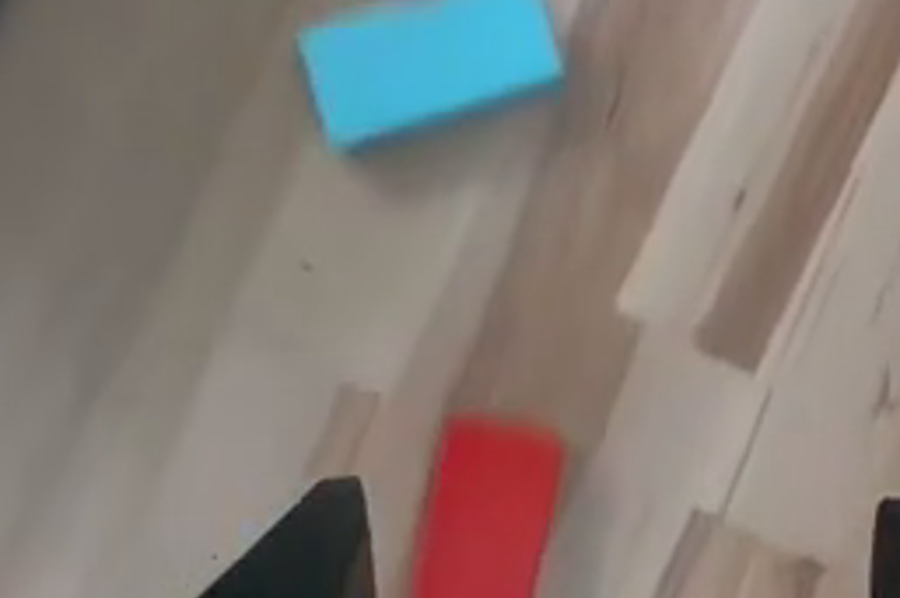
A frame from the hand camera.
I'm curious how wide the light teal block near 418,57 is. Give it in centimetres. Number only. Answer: 3.0
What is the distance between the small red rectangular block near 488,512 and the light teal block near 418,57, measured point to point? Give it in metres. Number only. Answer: 0.117
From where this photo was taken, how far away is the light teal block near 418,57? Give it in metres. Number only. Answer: 0.283
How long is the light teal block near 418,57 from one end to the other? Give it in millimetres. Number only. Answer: 63
